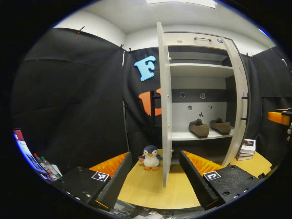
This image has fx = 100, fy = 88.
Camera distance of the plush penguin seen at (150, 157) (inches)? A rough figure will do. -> 24 inches
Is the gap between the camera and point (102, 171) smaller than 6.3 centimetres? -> No
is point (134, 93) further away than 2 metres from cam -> No
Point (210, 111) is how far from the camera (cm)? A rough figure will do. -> 62 centimetres
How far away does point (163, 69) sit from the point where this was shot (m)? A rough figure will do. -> 0.22 metres
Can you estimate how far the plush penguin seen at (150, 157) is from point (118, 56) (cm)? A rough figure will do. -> 112 centimetres
